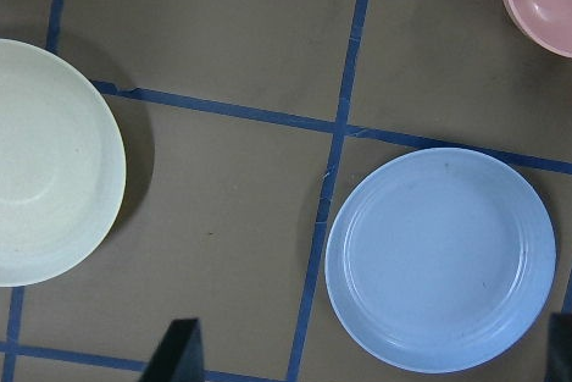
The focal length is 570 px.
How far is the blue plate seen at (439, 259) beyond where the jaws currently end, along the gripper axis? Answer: 0.341 m
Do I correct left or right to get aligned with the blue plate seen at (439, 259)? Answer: Right
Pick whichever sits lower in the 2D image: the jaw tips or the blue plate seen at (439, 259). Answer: The jaw tips
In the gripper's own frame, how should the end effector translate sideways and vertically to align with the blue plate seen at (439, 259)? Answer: Right 0.086 m, down 0.102 m
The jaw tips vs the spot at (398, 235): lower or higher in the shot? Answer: Lower
